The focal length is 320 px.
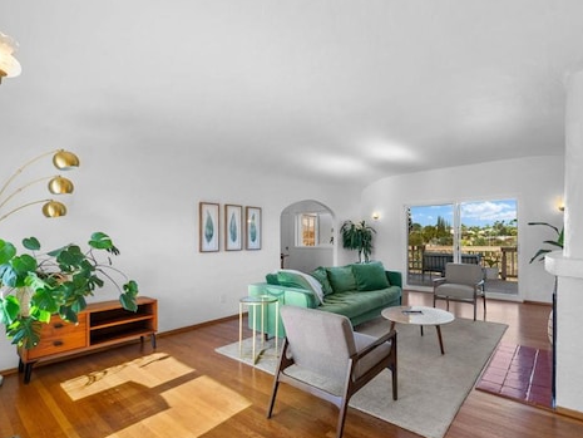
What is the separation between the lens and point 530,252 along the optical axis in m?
5.38

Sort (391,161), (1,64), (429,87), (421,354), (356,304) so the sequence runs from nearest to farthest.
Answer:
(1,64) < (429,87) < (421,354) < (356,304) < (391,161)

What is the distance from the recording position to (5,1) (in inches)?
73.1

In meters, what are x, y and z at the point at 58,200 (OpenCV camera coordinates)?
(-2.49, -0.19, 3.76)

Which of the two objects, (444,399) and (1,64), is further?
(444,399)

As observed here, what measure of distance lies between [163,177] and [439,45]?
3.67 m

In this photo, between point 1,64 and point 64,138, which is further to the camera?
point 64,138

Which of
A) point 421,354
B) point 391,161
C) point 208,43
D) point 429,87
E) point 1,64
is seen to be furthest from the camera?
point 391,161

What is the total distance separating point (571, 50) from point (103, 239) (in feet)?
13.3

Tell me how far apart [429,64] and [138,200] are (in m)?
3.65

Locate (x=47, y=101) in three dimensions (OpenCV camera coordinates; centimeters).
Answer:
(-203, -98, 296)

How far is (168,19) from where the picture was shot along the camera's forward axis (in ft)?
6.43

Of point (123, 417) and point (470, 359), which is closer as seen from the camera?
point (123, 417)

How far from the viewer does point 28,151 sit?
11.8 ft

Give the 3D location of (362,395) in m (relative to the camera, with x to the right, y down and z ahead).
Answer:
(0.59, 1.42, 2.46)

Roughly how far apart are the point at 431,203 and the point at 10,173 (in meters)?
6.69

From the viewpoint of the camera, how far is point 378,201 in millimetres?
7704

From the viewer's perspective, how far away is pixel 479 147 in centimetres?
457

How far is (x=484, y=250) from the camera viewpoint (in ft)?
19.7

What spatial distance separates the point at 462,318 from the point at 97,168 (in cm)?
518

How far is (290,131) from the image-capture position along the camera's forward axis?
12.5 ft

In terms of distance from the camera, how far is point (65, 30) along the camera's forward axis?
207 centimetres

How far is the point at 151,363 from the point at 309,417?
1.91 m
